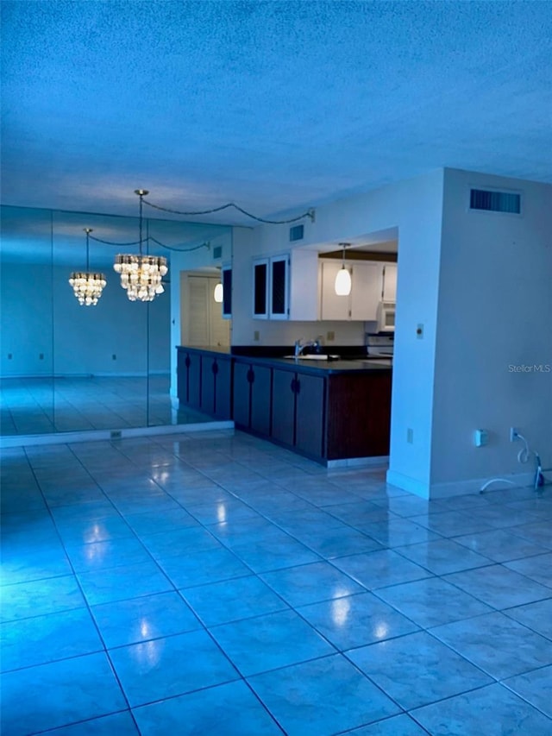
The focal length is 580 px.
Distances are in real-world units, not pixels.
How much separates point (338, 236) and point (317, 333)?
1884mm

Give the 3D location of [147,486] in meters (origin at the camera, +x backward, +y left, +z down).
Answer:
(-4.62, 1.01, 0.94)

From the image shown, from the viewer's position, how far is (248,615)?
2619mm

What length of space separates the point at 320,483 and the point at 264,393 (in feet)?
5.81

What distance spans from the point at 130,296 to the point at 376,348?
3.34m

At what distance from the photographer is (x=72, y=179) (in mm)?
4738

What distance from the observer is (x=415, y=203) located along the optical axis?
453 centimetres

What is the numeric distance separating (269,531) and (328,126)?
8.03 feet

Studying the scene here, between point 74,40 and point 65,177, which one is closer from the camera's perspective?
point 74,40

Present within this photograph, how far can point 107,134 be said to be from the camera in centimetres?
353

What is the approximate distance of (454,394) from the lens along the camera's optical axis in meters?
4.46

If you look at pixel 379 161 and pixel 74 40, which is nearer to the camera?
pixel 74 40

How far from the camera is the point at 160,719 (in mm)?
1925

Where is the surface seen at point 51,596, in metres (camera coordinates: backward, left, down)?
(-2.75, 1.06, 1.08)

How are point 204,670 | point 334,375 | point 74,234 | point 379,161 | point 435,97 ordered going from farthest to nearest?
1. point 74,234
2. point 334,375
3. point 379,161
4. point 435,97
5. point 204,670

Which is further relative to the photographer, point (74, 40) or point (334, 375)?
point (334, 375)

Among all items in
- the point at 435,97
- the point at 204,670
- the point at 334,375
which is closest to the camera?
the point at 204,670

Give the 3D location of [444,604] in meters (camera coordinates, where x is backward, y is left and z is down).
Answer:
(-2.76, -0.80, 1.12)

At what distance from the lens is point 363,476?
16.6ft

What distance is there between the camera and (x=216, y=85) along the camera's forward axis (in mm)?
2756

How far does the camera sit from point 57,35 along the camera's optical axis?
7.60 ft

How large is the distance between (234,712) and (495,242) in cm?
379

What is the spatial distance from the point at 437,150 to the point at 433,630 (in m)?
2.86
